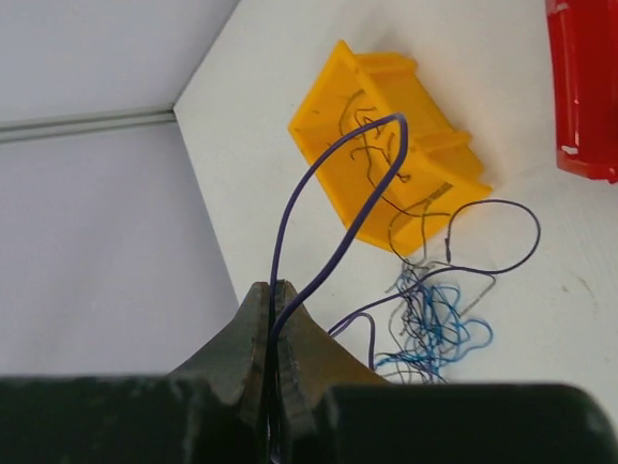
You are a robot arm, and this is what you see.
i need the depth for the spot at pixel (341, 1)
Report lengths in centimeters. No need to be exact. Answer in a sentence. The spot at pixel (341, 1) sits 50 cm from the camera.
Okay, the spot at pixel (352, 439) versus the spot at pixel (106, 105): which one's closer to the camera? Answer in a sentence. Out of the spot at pixel (352, 439) and the spot at pixel (106, 105), closest to the camera is the spot at pixel (352, 439).
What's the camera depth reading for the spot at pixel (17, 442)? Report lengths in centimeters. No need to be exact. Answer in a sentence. Seen from the camera, the spot at pixel (17, 442) lies at a depth of 3 cm.
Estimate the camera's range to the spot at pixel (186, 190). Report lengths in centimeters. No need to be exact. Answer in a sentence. The z-distance from the camera to the spot at pixel (186, 190) is 91 cm.
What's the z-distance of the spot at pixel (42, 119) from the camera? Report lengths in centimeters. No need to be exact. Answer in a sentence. The picture puts the spot at pixel (42, 119) at a depth of 78 cm.
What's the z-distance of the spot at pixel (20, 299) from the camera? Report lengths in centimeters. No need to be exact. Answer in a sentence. The z-distance from the camera to the spot at pixel (20, 299) is 73 cm.
